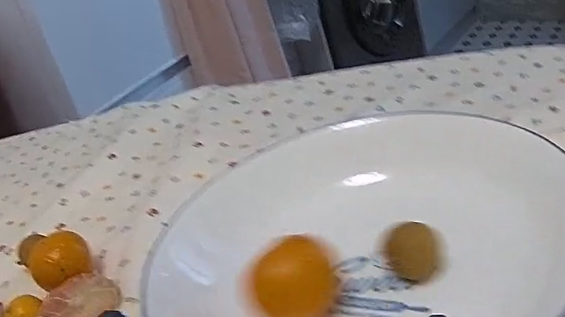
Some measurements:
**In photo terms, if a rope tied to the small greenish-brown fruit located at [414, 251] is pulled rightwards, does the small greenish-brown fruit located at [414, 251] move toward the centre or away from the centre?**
away from the centre

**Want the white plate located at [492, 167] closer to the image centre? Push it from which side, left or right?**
right

